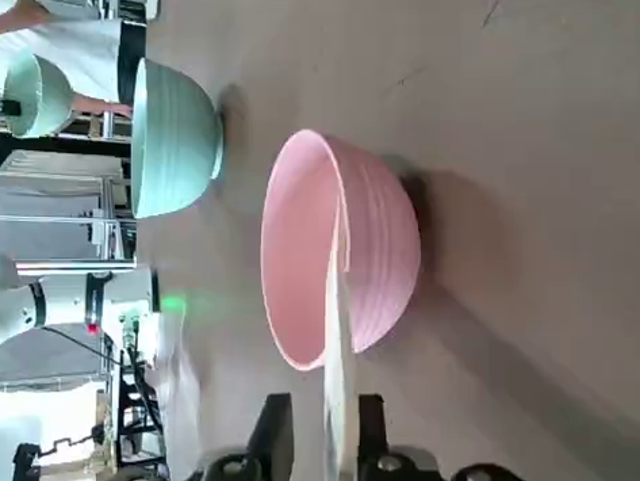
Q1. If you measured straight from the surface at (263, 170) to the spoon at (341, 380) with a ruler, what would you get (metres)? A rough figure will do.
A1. about 0.39 metres

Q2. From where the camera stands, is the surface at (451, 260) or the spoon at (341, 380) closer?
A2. the spoon at (341, 380)

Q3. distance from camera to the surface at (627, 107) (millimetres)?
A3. about 160 millimetres

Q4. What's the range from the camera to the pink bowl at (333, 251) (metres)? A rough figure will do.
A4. about 0.21 metres

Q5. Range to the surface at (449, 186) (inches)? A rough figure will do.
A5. about 10 inches

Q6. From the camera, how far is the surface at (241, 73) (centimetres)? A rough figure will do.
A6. about 60 centimetres

